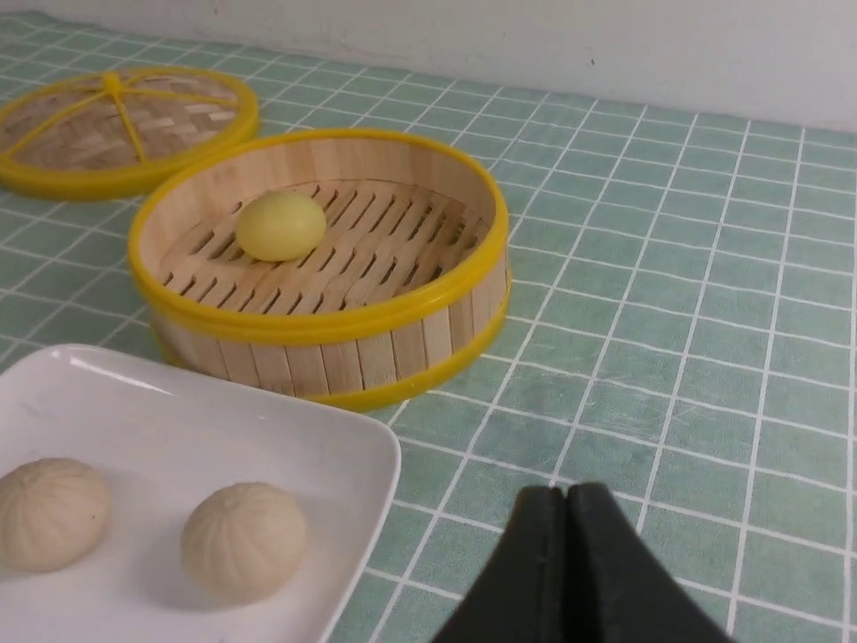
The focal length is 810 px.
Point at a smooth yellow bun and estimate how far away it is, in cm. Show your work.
Position in the image: (281, 224)
Edge pixels: (236, 226), (326, 226)
Size in the image = 326 - 236 = 90 px
Physical size ≈ 5.6 cm
Depth = focal length · physical size / size in the image = 810 · 5.6 / 90 = 50.4 cm
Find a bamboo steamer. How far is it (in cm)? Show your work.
Position in the image: (345, 327)
Edge pixels: (131, 269), (508, 269)
Size in the image = 508 - 131 = 377 px
Physical size ≈ 21.4 cm
Depth = focal length · physical size / size in the image = 810 · 21.4 / 377 = 46.0 cm
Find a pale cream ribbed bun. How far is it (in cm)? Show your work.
Position in the image: (46, 505)
Edge pixels: (44, 458), (44, 572)
Size in the image = 572 - 458 = 114 px
Physical size ≈ 5.1 cm
Depth = focal length · physical size / size in the image = 810 · 5.1 / 114 = 36.2 cm
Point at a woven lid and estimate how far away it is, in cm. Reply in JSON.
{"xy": [95, 137], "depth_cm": 67.6}
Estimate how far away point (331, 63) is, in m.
0.89
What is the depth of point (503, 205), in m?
0.51
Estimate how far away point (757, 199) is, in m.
0.66
